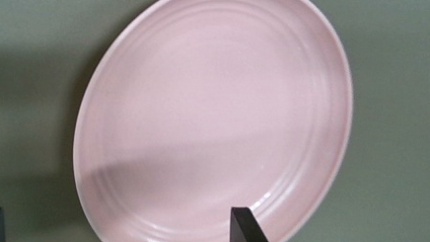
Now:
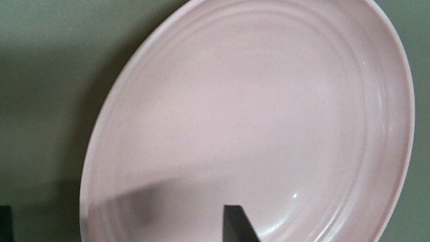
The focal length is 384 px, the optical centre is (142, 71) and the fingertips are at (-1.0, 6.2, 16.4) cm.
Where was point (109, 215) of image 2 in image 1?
[102, 180]
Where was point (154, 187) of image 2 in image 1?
[138, 158]
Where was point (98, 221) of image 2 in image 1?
[94, 182]
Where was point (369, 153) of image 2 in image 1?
[317, 129]
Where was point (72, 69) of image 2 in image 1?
[62, 62]
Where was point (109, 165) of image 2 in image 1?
[101, 139]
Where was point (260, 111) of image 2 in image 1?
[225, 94]
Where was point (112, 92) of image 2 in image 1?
[92, 80]
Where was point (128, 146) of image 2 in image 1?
[115, 125]
